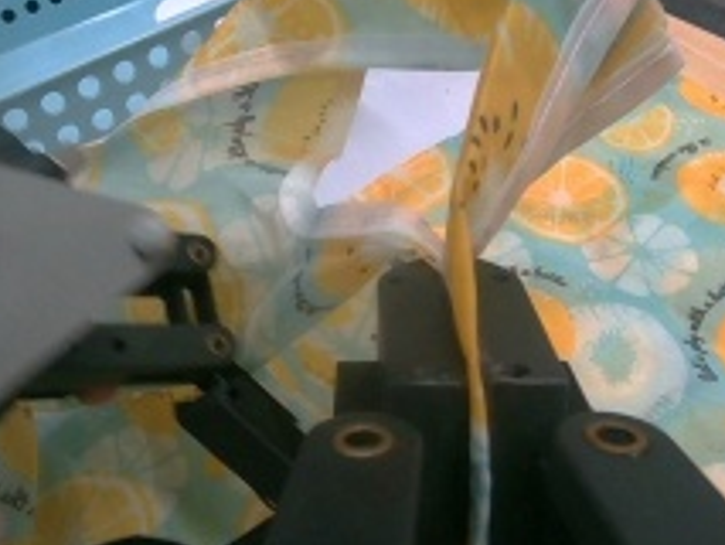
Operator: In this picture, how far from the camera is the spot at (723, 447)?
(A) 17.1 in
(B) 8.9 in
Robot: (B) 8.9 in
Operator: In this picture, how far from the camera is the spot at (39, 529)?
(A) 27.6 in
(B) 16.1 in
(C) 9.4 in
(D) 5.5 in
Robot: (C) 9.4 in
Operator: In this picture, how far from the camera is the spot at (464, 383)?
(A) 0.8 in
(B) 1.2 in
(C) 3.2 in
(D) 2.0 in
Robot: (C) 3.2 in
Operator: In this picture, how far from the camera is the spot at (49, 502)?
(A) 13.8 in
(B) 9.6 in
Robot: (B) 9.6 in
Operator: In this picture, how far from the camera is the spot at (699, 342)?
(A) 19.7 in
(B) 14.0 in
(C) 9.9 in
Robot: (C) 9.9 in
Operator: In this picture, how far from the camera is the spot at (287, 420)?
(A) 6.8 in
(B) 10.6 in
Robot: (A) 6.8 in
